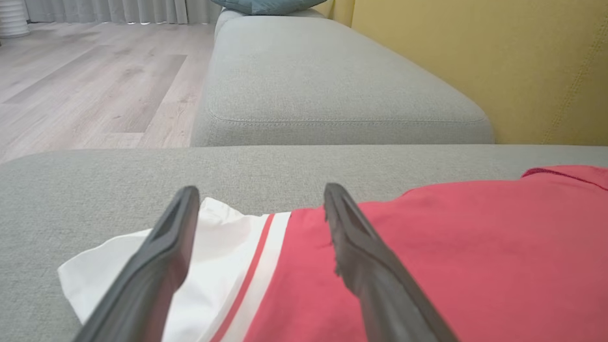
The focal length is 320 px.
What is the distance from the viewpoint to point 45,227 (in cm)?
22.7

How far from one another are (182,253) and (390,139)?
535mm

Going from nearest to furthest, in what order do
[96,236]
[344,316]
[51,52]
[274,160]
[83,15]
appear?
1. [344,316]
2. [96,236]
3. [274,160]
4. [51,52]
5. [83,15]

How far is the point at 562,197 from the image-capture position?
24.0 centimetres

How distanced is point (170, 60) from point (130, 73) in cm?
36.1

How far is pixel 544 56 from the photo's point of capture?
0.580 metres

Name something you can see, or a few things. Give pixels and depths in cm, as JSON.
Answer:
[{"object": "yellow backrest", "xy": [526, 36], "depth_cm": 61.0}]

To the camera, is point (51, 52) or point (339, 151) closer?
point (339, 151)

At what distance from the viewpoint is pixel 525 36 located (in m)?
0.613

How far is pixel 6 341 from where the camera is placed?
15.3cm

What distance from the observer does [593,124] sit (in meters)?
0.577

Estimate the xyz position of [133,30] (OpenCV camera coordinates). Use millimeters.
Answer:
(-1566, -1301, 2719)

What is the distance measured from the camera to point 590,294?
155 mm

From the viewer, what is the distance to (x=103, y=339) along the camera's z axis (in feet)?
0.171

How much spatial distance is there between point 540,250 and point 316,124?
403 millimetres

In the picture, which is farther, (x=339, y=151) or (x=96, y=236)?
(x=339, y=151)

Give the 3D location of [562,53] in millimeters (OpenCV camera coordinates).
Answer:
(418, -192, 554)

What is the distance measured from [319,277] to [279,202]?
0.118 meters
